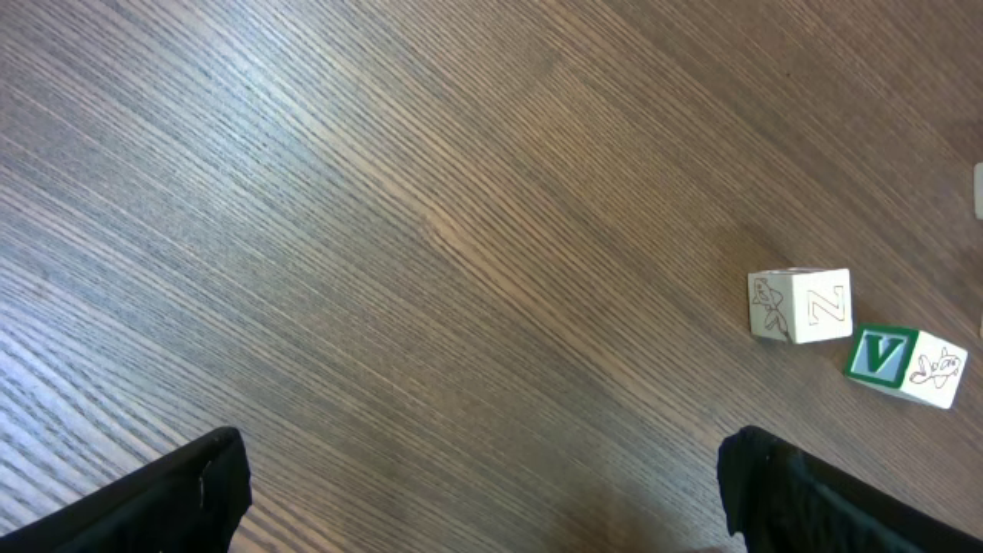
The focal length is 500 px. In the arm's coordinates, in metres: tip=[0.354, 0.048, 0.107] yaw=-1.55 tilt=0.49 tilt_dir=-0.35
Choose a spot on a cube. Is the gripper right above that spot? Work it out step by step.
Cube: at (906, 361)
Spot straight below the gripper: (437, 355)
Error right in the picture ≈ 0.210 m
Error up in the picture ≈ -0.003 m
Picture right, in the arm's axes = (cos(yaw), sin(yaw)) = (cos(-1.55), sin(-1.55)) = (0.021, -1.000)
Picture up, in the arm's axes = (-sin(yaw), cos(yaw)) = (1.000, 0.021)
Move = error right · picture right + error up · picture up = 0.210 · (0.021, -1.000) + (-0.003) · (1.000, 0.021) = (0.001, -0.210) m
New position = tip + move = (0.354, 0.048) + (0.001, -0.210) = (0.355, -0.162) m
Length of the move = √(0.001² + (-0.210)²) = 0.210 m
Lined up (within 0.02 m)? 0.210 ≥ 0.02, so no
